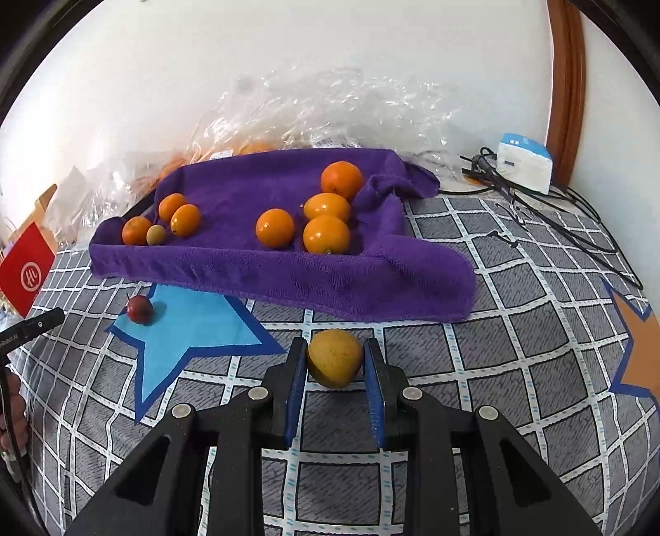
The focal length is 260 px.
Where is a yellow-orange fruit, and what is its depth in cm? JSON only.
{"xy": [335, 358], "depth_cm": 10.8}
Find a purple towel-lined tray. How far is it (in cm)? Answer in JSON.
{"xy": [288, 280], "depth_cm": 14.9}
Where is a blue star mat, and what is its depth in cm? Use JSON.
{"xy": [194, 325], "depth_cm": 15.8}
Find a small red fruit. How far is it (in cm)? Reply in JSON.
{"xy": [140, 309], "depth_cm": 15.5}
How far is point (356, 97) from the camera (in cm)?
30.3
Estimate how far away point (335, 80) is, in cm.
32.3
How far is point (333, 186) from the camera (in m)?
0.22
